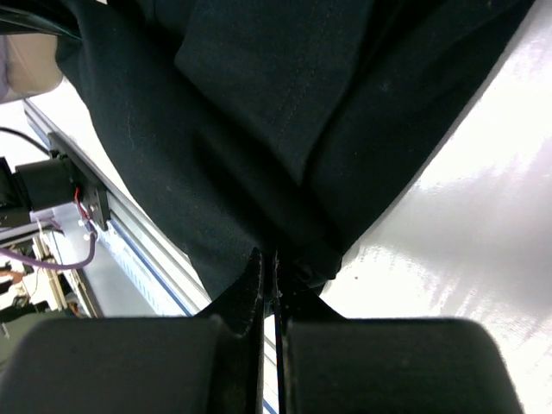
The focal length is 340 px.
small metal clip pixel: No small metal clip in this image
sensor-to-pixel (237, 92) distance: 15.1 centimetres
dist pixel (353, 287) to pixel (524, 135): 9.0 centimetres
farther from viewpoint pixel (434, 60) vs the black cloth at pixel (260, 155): The black cloth at pixel (260, 155)
